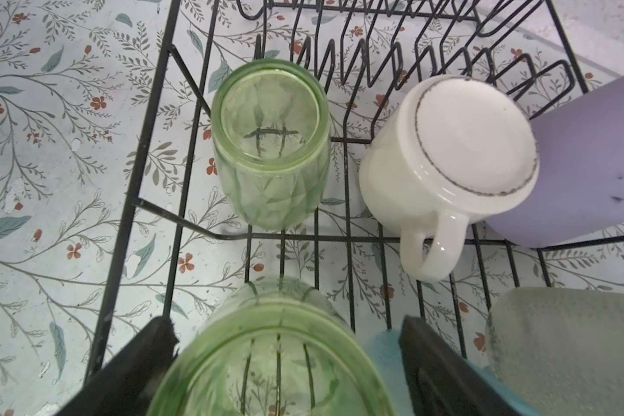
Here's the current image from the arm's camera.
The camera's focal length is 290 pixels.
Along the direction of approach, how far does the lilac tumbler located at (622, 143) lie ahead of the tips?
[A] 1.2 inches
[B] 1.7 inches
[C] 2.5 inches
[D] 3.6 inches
[C]

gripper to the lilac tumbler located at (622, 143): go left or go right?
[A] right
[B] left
[A]

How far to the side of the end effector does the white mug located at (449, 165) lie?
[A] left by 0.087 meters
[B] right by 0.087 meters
[B]

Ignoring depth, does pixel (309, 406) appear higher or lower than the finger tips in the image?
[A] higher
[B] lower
[B]

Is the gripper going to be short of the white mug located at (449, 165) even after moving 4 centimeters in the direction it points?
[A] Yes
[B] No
[A]

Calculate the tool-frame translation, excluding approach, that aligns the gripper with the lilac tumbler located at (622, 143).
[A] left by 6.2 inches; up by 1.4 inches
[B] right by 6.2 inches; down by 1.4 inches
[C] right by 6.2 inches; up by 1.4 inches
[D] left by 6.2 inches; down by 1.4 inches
[C]

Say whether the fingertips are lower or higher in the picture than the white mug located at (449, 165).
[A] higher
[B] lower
[B]

